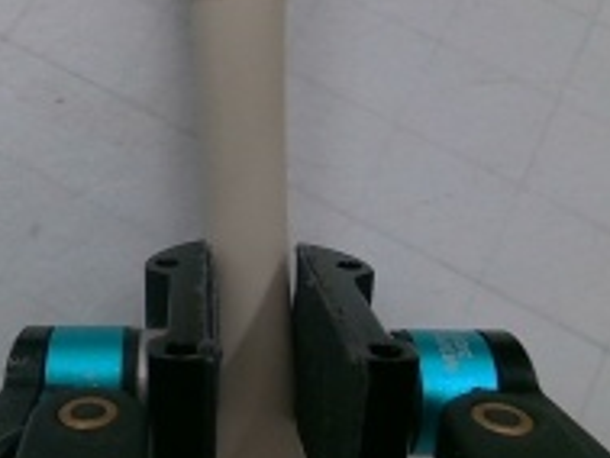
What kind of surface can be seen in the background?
It is a pale grey surface marked with thin, faint lines, like a tiled floor.
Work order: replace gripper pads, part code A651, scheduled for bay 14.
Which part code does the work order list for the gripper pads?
The work order lists part code A651.
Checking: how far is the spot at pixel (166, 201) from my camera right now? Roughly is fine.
5in.
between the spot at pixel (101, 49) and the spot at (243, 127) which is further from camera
The spot at pixel (101, 49).
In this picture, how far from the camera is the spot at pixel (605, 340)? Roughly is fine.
5in.
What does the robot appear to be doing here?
Gripping or lining up with a pale bar
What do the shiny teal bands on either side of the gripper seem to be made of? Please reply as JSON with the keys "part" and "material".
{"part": "teal bands", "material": "metal"}
